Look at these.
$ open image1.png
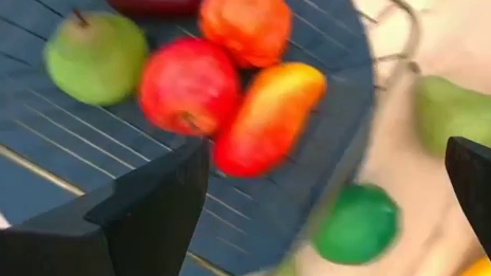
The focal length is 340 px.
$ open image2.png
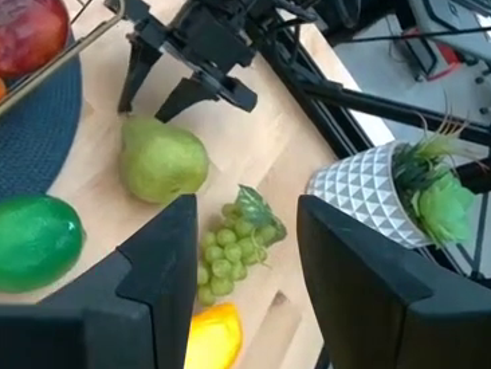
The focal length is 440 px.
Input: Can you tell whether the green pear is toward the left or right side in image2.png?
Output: left
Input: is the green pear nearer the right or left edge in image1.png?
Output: left
